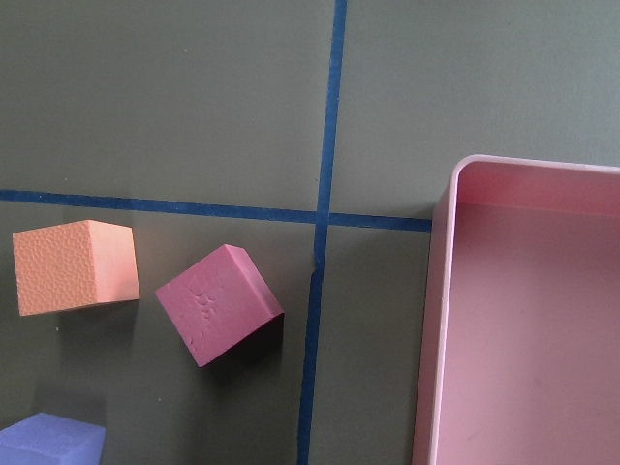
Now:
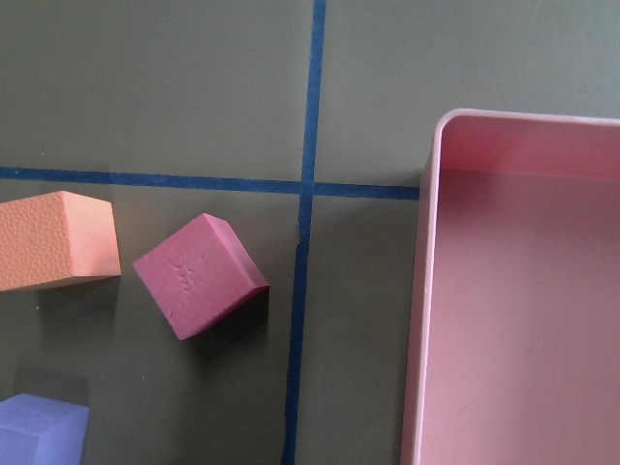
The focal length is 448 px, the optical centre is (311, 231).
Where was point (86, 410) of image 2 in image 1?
[103, 431]
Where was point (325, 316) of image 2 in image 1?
[339, 343]
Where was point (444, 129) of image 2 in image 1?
[460, 172]
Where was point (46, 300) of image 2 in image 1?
[66, 322]
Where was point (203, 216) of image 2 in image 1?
[225, 247]
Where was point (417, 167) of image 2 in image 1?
[429, 200]
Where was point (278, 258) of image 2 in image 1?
[293, 285]
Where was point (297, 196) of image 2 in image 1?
[313, 225]
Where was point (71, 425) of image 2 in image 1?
[89, 446]
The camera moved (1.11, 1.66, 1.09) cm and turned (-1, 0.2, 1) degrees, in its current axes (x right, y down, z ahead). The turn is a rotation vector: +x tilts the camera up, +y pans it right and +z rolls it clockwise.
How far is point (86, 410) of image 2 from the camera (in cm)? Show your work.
In image 1: (103, 431)
Lens distortion: small
Corrected for the turn = (103, 431) rotated by (1, -0.2, -1) degrees = (106, 426)
Disparity in x = 106 − 86 = 20 px
Pixels from centre = 106 − 311 = -205 px
Depth = (focal length × move right − pixels from centre × move ahead) ÷ disparity = (448 × 1.11 − (-205) × 1.09) ÷ 20 = (497.28 − (-223.45)) ÷ 20 = 720.73 ÷ 20 = 36.0 cm
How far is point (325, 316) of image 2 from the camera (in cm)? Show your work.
In image 1: (339, 343)
Lens distortion: small
Corrected for the turn = (339, 343) rotated by (1, -0.2, -1) degrees = (339, 334)
Disparity in y = 334 − 316 = 18 px
Pixels from centre = 334 − 231 = 103 px
Depth = (focal length × move down − pixels from centre × move ahead) ÷ disparity = (448 × 1.66 − 103 × 1.09) ÷ 18 = (743.68 − 112.27) ÷ 18 = 631.41 ÷ 18 = 35.1 cm
